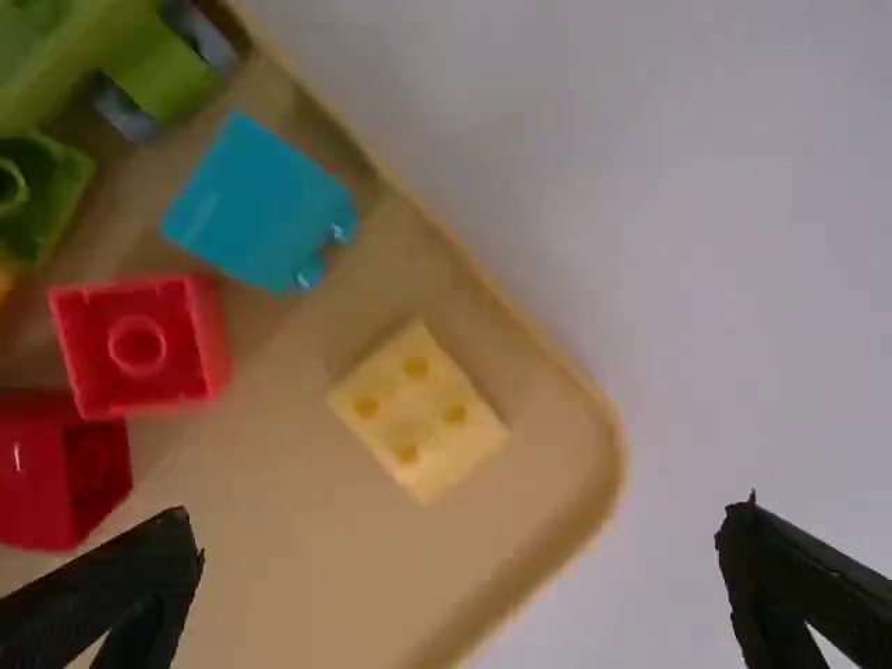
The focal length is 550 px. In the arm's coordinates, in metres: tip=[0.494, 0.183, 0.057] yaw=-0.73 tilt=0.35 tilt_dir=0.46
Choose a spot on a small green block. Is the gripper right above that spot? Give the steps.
Small green block: at (41, 209)
Where the gripper would land: (432, 439)
Gap right in the image ≈ -0.097 m
Gap up in the image ≈ 0.062 m
Image right, in the arm's axes = (cos(yaw), sin(yaw)) = (cos(-0.73), sin(-0.73)) = (0.745, -0.667)
Image up, in the arm's axes = (-sin(yaw), cos(yaw)) = (0.667, 0.745)
Move = gap right × image right + gap up × image up = -0.097 × (0.745, -0.667) + 0.062 × (0.667, 0.745) = (-0.031, 0.111) m
Goal = tip + move = (0.494, 0.183) + (-0.031, 0.111) = (0.463, 0.294) m
Distance to move = √((-0.031)² + 0.111²) = 0.115 m
Lined up (within 0.02 m)? 0.115 ≥ 0.02, so no
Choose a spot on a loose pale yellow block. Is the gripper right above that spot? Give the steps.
Loose pale yellow block: at (418, 411)
Where the gripper would land: (432, 439)
Gap right in the image ≈ -0.004 m
Gap up in the image ≈ 0.009 m
Image right, in the arm's axes = (cos(yaw), sin(yaw)) = (cos(-0.73), sin(-0.73)) = (0.745, -0.667)
Image up, in the arm's axes = (-sin(yaw), cos(yaw)) = (0.667, 0.745)
Move = gap right × image right + gap up × image up = -0.004 × (0.745, -0.667) + 0.009 × (0.667, 0.745) = (0.003, 0.009) m
Goal = tip + move = (0.494, 0.183) + (0.003, 0.009) = (0.497, 0.192) m
Distance to move = √(0.003² + 0.009²) = 0.009 m
Lined up (within 0.02 m)? 0.009 < 0.02, so yes
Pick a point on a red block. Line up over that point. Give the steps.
Red block: at (138, 349)
Where the gripper would land: (432, 439)
Gap right in the image ≈ -0.074 m
Gap up in the image ≈ 0.028 m
Image right, in the arm's axes = (cos(yaw), sin(yaw)) = (cos(-0.73), sin(-0.73)) = (0.745, -0.667)
Image up, in the arm's axes = (-sin(yaw), cos(yaw)) = (0.667, 0.745)
Move = gap right × image right + gap up × image up = -0.074 × (0.745, -0.667) + 0.028 × (0.667, 0.745) = (-0.036, 0.070) m
Goal = tip + move = (0.494, 0.183) + (-0.036, 0.070) = (0.458, 0.253) m
Distance to move = √((-0.036)² + 0.070²) = 0.079 m
Lined up already (within 0.02 m)? 0.079 ≥ 0.02, so no
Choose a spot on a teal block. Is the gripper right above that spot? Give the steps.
Teal block: at (258, 204)
Where the gripper would land: (432, 439)
Gap right in the image ≈ -0.040 m
Gap up in the image ≈ 0.062 m
Image right, in the arm's axes = (cos(yaw), sin(yaw)) = (cos(-0.73), sin(-0.73)) = (0.745, -0.667)
Image up, in the arm's axes = (-sin(yaw), cos(yaw)) = (0.667, 0.745)
Move = gap right × image right + gap up × image up = -0.040 × (0.745, -0.667) + 0.062 × (0.667, 0.745) = (0.012, 0.073) m
Goal = tip + move = (0.494, 0.183) + (0.012, 0.073) = (0.506, 0.256) m
Distance to move = √(0.012² + 0.073²) = 0.074 m
Lined up (within 0.02 m)? 0.074 ≥ 0.02, so no
